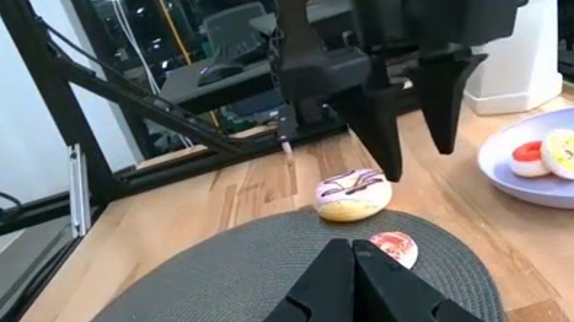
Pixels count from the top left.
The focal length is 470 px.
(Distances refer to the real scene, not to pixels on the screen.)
The point at (281, 309) and the point at (512, 3) sit about 27 cm from each other.
For the point at (304, 161) versus the point at (445, 129), closer to the camera is the point at (445, 129).
The camera is separated from the point at (512, 3) by 27 cm.
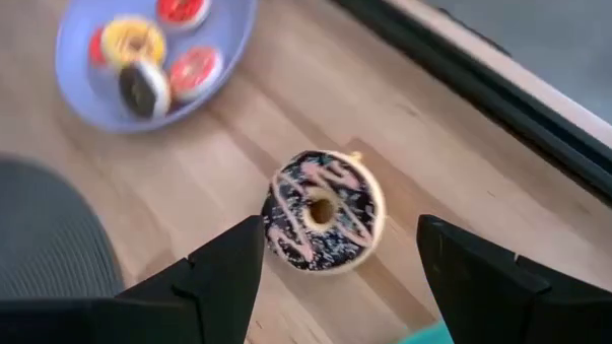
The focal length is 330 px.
The point at (178, 250) and the point at (511, 112) sit about 26 cm from each other.
For the point at (508, 239) versus the point at (434, 278), closer to the camera is the point at (434, 278).
The camera is separated from the point at (316, 227) by 21 cm.
